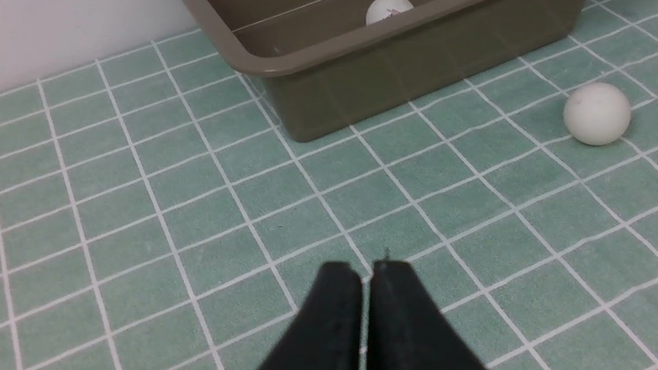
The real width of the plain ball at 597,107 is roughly 4 cm.
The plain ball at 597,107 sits 48 cm from the camera.
